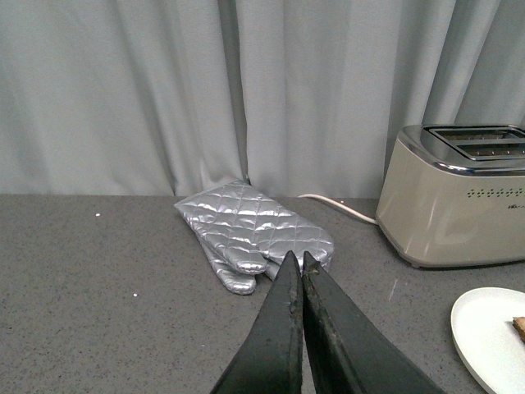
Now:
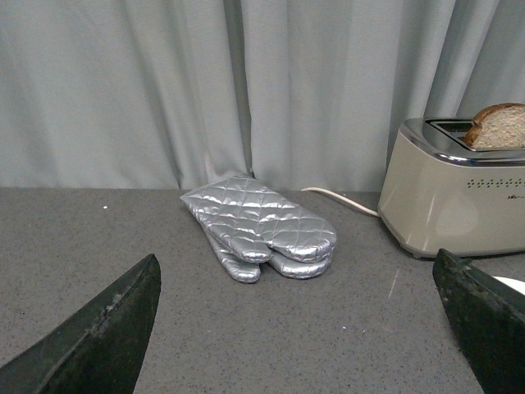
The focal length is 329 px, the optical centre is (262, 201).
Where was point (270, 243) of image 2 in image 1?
[266, 253]
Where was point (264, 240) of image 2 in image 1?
[260, 250]
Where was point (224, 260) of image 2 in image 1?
[219, 271]
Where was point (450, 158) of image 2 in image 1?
[449, 167]
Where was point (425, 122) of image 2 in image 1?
[423, 129]
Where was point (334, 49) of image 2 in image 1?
[331, 54]
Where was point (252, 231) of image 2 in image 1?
[247, 240]
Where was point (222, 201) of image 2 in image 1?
[217, 209]
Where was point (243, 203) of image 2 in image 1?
[238, 211]
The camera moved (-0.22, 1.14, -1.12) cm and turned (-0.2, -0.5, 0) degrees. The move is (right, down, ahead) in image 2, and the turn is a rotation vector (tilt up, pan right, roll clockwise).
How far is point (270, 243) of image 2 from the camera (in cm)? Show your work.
In image 1: (266, 253)
Lens distortion: small
With the camera's turn undone = (266, 253) rotated by (0.2, 0.5, 0) degrees = (269, 252)
Shift in y = 252 - 243 = 9 px, too small to triangulate
Depth ~ 48.2 cm
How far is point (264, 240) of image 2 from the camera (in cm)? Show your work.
In image 1: (260, 250)
Lens distortion: small
With the camera's turn undone = (260, 250) rotated by (0.2, 0.5, 0) degrees = (263, 249)
Shift in y = 249 - 240 = 9 px, too small to triangulate
Depth ~ 49.0 cm
